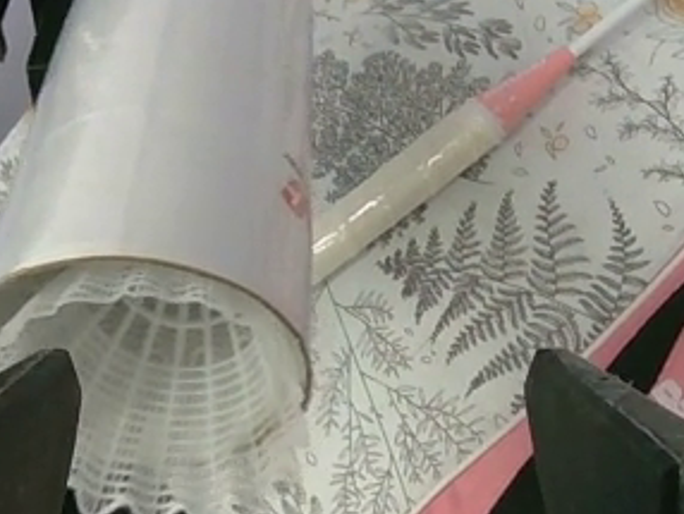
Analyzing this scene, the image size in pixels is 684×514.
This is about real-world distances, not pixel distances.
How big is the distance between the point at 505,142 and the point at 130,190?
292 mm

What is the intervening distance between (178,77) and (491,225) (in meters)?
0.25

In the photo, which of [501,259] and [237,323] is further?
[501,259]

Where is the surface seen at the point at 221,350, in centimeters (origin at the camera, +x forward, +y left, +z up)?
(19.4, 2.5, -1.9)

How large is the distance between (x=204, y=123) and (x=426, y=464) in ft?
0.79

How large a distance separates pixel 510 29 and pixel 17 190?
1.081 ft

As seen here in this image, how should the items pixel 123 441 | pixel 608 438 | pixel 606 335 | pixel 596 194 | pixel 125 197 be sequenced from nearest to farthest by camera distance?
pixel 608 438 < pixel 125 197 < pixel 123 441 < pixel 606 335 < pixel 596 194

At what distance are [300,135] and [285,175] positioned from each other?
0.063 feet

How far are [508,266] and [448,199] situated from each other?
49 mm

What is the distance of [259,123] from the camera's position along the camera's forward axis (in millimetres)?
197

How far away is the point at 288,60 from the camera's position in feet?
0.73

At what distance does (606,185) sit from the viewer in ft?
1.32

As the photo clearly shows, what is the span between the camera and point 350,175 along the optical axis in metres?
0.48

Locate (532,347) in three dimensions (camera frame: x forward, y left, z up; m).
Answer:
(0.388, -0.078, -0.037)

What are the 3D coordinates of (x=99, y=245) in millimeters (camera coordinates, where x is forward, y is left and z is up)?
(162, 42, 2)

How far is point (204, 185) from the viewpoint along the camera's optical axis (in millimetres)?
176

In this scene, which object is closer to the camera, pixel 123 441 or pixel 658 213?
pixel 123 441

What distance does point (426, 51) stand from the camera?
486mm

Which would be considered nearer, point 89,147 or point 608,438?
point 608,438

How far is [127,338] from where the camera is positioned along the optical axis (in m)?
0.19

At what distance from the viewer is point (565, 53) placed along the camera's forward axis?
0.42 metres

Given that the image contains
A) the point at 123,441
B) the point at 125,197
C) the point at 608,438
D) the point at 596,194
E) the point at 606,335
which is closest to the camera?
the point at 608,438

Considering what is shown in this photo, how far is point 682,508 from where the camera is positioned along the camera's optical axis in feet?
0.30
